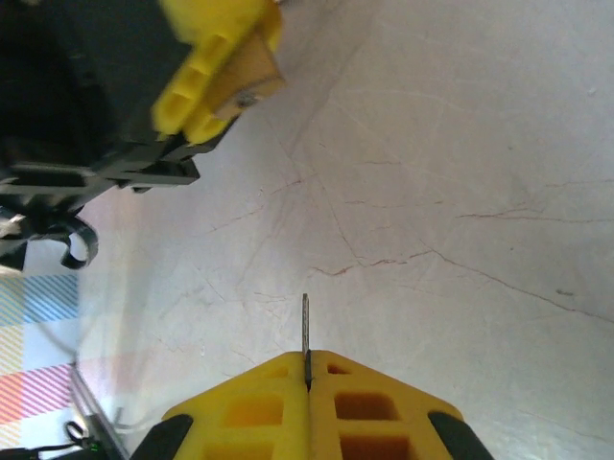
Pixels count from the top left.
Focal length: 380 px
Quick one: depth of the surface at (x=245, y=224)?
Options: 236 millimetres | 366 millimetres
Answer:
236 millimetres
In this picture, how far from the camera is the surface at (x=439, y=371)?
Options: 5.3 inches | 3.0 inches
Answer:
5.3 inches
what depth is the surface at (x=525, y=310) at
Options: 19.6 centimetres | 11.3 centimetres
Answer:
11.3 centimetres
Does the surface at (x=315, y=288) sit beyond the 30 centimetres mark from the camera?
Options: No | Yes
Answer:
No
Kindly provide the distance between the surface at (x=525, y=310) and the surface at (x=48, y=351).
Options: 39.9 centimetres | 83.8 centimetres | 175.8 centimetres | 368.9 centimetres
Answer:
83.8 centimetres
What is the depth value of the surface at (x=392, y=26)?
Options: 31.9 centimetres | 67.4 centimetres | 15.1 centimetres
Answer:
15.1 centimetres
